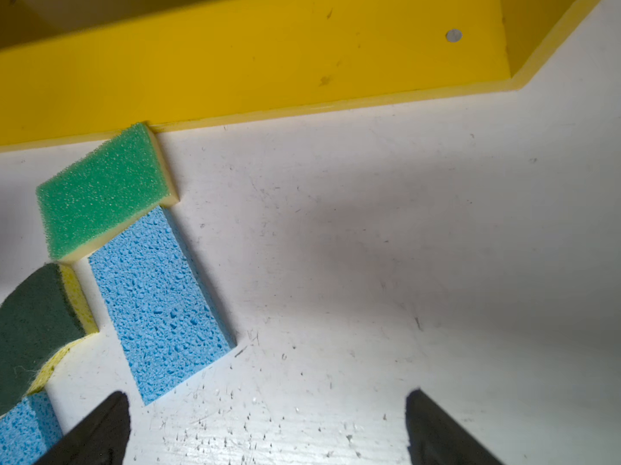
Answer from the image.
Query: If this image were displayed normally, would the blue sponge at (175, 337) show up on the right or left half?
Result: left
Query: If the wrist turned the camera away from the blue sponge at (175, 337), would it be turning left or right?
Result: right
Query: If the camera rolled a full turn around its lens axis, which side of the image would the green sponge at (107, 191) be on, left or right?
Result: left
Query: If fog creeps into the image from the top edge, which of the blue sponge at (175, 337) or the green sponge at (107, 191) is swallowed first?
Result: the green sponge
